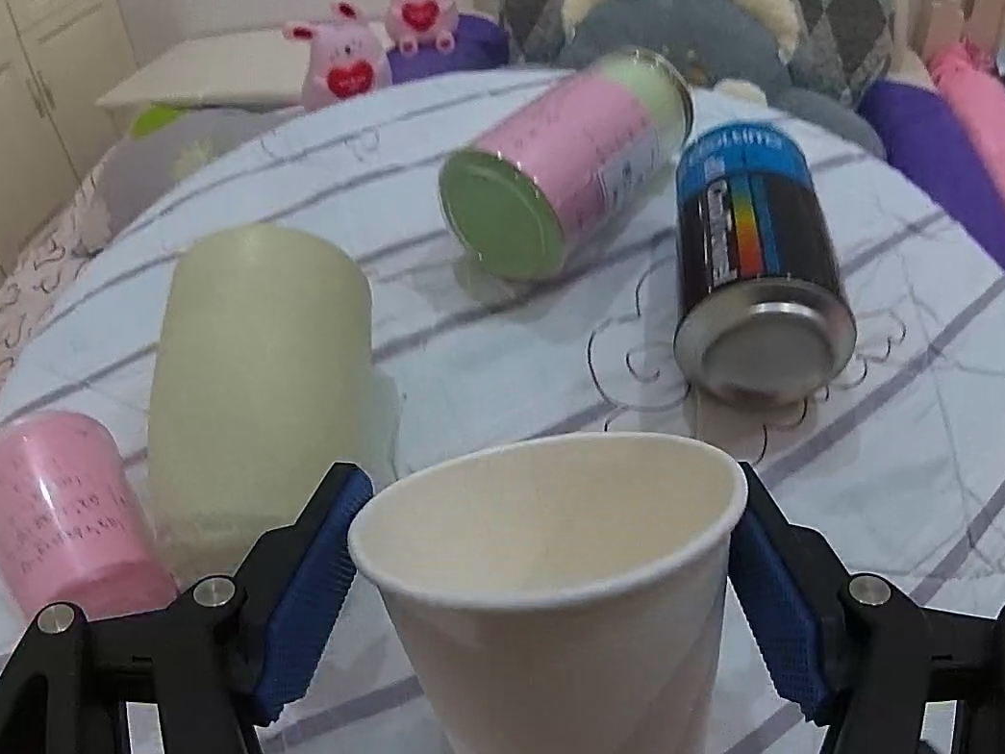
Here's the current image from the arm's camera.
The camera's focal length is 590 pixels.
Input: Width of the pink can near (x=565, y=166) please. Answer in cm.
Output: 6.3 centimeters.
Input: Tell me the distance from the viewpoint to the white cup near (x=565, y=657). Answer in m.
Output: 0.072 meters.
